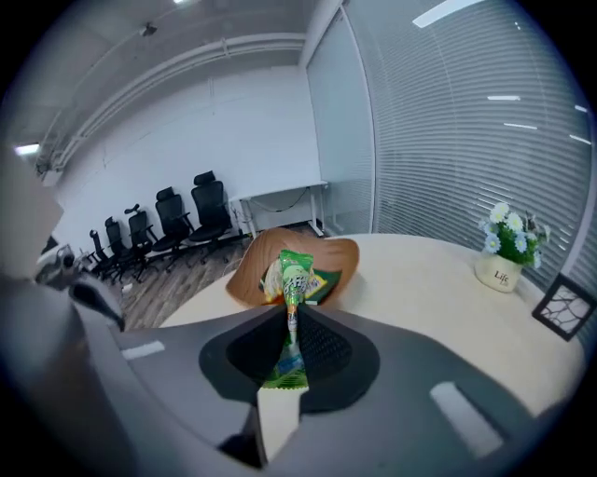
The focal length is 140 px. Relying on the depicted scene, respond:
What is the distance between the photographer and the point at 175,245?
5.254ft

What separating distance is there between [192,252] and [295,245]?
257.3 centimetres

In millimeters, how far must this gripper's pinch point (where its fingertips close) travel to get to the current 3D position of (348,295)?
196

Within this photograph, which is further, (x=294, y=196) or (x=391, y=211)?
(x=294, y=196)

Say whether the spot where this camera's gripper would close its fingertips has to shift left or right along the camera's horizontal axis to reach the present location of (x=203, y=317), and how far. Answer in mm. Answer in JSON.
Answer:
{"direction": "left", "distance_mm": 188}

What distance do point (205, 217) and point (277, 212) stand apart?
1071 millimetres

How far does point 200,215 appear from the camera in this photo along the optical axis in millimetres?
1839

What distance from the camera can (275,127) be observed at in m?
1.593

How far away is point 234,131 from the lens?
1584mm

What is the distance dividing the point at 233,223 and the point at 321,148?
1648 mm

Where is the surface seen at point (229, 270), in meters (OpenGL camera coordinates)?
(-0.808, -0.414, -1.568)

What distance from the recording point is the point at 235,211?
5.513 ft

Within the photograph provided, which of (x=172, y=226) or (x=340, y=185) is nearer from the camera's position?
(x=340, y=185)

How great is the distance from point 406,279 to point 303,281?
0.278 m

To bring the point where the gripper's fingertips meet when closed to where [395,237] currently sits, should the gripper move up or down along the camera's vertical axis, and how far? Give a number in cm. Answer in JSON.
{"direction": "up", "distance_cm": 5.0}

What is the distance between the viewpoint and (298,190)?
1929 millimetres

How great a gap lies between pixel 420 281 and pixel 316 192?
189.7cm

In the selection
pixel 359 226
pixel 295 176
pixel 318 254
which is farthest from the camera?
pixel 295 176

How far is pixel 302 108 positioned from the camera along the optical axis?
149.5 cm

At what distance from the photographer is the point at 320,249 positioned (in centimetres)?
33.5

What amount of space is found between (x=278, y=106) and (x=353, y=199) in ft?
5.281

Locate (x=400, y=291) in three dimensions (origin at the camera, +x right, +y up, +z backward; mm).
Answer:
(210, -111, -236)

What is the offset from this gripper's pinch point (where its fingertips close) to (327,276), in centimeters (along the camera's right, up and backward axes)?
(7.1, -2.9, -17.1)

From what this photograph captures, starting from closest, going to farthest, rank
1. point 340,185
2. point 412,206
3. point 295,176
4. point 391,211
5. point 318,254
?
1. point 318,254
2. point 412,206
3. point 391,211
4. point 340,185
5. point 295,176

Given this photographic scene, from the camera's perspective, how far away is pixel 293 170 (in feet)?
6.010

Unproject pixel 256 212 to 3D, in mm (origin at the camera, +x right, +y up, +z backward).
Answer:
(-596, 344, -2014)

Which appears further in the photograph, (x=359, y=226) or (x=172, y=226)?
(x=172, y=226)
